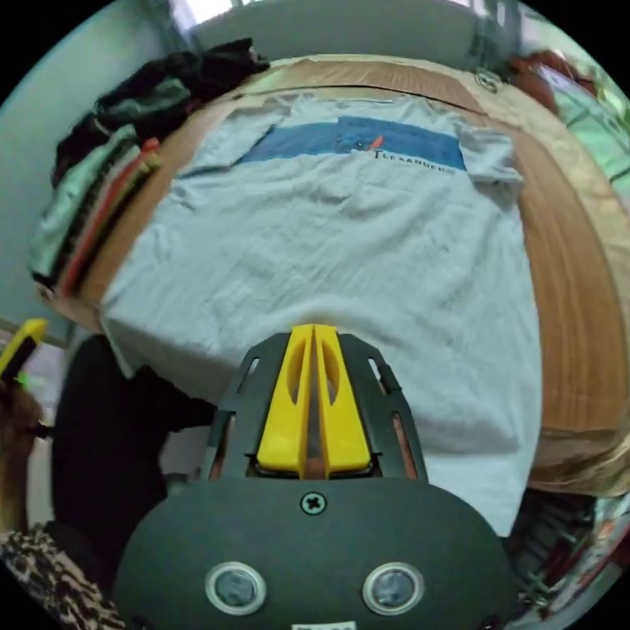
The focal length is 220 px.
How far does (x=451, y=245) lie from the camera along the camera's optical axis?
0.20 meters

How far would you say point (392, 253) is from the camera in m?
0.21

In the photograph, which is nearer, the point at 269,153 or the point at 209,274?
the point at 209,274

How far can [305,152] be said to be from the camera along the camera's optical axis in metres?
0.29

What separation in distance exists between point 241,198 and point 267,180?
0.05 metres

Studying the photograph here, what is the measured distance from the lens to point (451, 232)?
20.8cm

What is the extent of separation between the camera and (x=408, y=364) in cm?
16.7

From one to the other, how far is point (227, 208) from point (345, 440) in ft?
1.02

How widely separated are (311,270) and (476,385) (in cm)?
18.6

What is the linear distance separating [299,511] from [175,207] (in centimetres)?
41.8

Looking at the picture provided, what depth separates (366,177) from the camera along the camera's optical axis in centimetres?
25.5

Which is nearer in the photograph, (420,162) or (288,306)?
(288,306)

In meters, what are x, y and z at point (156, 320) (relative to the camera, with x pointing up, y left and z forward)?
(-0.002, 0.196, 0.229)

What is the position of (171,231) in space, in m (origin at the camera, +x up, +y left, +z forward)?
(0.132, 0.218, 0.279)

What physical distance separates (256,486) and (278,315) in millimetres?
165

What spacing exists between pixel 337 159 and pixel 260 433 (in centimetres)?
34.5

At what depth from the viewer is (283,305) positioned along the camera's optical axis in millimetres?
204

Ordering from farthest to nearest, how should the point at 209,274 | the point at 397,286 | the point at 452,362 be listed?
the point at 209,274 > the point at 397,286 > the point at 452,362

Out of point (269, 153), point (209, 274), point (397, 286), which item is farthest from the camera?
point (269, 153)

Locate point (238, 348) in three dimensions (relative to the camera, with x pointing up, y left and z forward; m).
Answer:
(-0.031, 0.073, 0.197)

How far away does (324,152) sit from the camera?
0.29 metres

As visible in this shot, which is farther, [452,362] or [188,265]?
[188,265]

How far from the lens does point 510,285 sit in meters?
0.18
